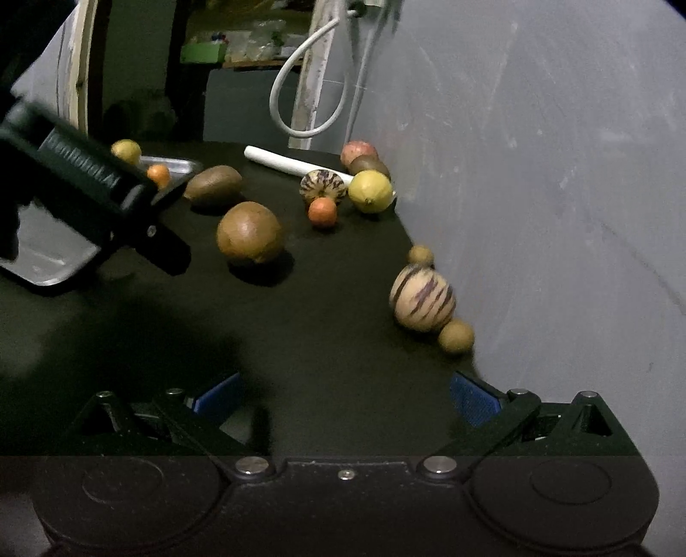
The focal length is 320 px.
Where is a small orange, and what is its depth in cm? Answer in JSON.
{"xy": [322, 211], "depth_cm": 32.1}
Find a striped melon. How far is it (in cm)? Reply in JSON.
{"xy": [422, 300], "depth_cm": 22.1}
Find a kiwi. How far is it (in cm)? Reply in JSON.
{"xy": [365, 161], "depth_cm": 44.1}
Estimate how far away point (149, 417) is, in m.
0.074
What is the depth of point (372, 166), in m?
0.435
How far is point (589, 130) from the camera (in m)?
0.130
